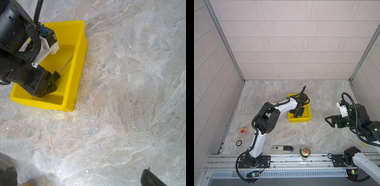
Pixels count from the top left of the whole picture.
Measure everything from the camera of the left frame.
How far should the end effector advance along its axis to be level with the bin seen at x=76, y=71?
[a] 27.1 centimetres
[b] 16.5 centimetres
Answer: a
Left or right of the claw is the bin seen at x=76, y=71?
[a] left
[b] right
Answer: a
